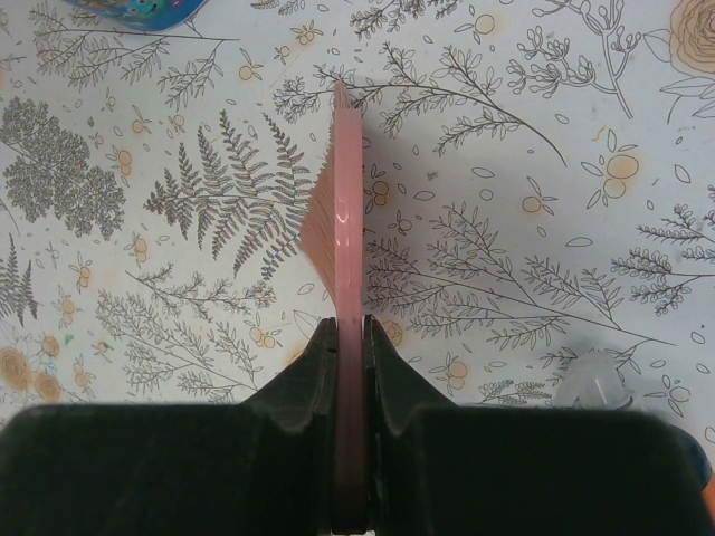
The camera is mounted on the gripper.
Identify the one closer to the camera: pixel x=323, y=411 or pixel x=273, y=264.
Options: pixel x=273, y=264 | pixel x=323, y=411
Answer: pixel x=323, y=411
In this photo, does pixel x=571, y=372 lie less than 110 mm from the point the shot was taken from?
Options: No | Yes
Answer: No
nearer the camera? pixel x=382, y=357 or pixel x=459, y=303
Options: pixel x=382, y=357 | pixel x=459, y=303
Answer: pixel x=382, y=357
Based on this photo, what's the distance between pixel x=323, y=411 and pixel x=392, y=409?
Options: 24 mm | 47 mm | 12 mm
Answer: 12 mm
